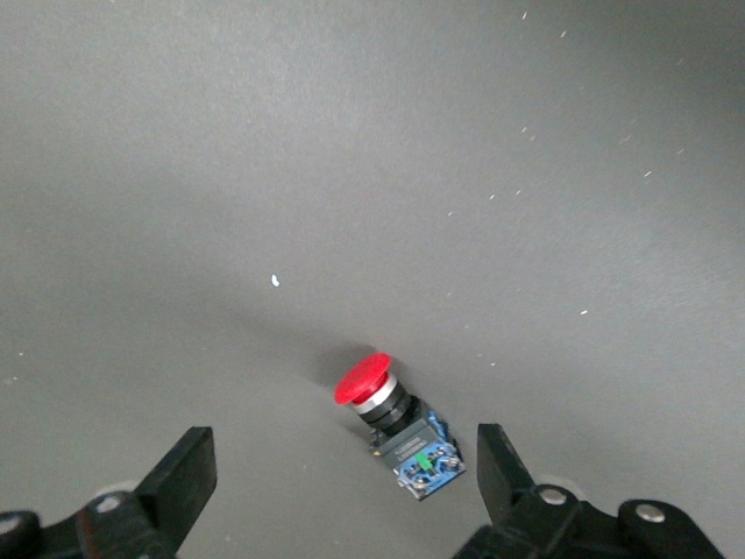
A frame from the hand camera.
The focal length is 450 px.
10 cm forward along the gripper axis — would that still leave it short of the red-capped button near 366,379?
nope
